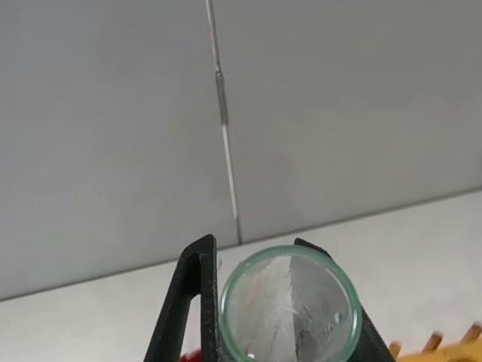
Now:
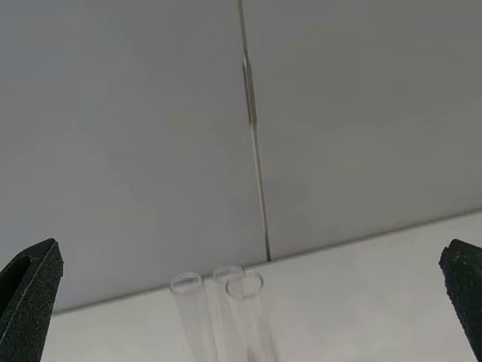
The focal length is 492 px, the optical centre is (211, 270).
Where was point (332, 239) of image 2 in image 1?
[298, 223]
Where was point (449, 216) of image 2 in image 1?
[410, 203]
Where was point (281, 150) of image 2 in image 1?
[250, 146]
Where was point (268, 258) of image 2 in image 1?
[239, 242]
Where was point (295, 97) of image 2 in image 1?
[262, 100]
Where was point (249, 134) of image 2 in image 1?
[221, 132]
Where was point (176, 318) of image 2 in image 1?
[156, 294]
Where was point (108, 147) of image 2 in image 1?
[95, 143]
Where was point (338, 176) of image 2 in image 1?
[302, 169]
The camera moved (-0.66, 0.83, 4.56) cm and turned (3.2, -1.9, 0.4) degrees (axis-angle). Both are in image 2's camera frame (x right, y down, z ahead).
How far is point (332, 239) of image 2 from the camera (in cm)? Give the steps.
Match in image 1: (298, 223)
Lens distortion: small
Corrected for the turn = (298, 223) rotated by (-3.2, 1.9, -0.4) degrees = (314, 250)
Parallax in x = 314 - 332 = -18 px
Pixels from centre = 314 - 211 = 103 px
Depth = (focal length * move right - pixels from centre * move ahead) / parallax = (492 * (-0.66) - 103 * 4.56) / (-18) = (-324.72 - 469.68) / (-18) = -794.4 / (-18) = 44.1 cm
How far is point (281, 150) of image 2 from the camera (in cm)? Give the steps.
Match in image 1: (250, 146)
Lens distortion: small
Corrected for the turn = (250, 146) rotated by (-3.2, 1.9, -0.4) degrees = (265, 174)
Parallax in y = 174 - 150 = 24 px
Pixels from centre = 174 - 270 = -96 px
Depth = (focal length * move down - pixels from centre * move ahead) / parallax = (492 * 0.83 - (-96) * 4.56) / 24 = (408.36 - (-437.76)) / 24 = 846.12 / 24 = 35.3 cm
